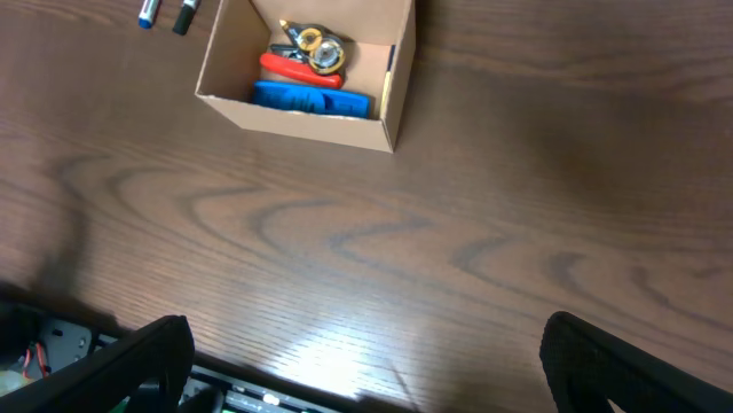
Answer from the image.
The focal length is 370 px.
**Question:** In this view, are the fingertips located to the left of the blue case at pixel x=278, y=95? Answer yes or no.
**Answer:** no

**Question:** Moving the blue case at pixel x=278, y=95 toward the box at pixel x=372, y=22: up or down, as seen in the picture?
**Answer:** up

